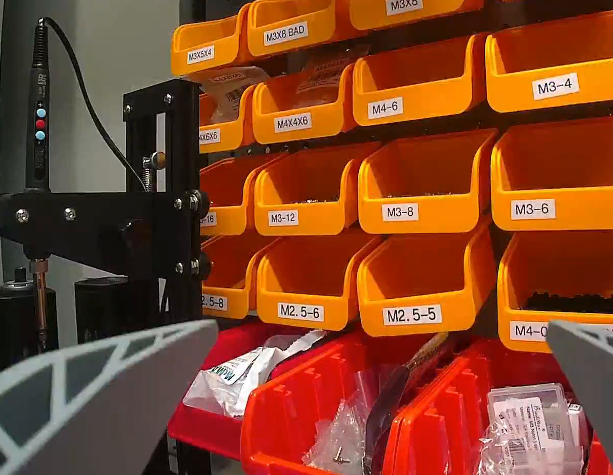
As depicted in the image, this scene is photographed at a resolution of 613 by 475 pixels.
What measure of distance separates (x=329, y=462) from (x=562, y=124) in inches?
10.60

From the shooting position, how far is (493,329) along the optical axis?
0.377m

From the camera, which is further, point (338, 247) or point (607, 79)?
point (338, 247)

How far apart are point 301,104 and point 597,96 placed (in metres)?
0.241

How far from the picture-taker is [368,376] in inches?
15.34

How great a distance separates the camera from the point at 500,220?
301mm

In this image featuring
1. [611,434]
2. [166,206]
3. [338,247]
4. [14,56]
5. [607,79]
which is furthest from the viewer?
[14,56]

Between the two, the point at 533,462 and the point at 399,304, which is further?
the point at 399,304

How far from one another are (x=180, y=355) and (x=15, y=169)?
1.067m

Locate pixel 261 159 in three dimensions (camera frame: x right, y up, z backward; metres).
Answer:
(-0.046, 0.074, -0.486)

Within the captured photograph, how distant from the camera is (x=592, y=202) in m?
0.268

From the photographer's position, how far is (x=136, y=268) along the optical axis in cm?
39.0

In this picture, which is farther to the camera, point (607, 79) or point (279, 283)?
point (279, 283)

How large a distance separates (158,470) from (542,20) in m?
0.504

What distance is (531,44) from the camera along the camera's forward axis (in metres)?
0.338

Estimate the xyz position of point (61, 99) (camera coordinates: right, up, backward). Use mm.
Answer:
(-462, 251, -926)

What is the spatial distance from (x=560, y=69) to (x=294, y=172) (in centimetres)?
24.9

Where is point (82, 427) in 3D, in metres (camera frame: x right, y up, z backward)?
(-0.033, -0.028, -0.075)

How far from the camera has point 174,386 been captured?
97mm

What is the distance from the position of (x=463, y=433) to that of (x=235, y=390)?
0.163 m

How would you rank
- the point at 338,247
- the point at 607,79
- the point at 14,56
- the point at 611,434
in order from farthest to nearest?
the point at 14,56 > the point at 338,247 > the point at 607,79 > the point at 611,434

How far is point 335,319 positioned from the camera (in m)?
0.380

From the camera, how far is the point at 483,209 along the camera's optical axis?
1.037 ft
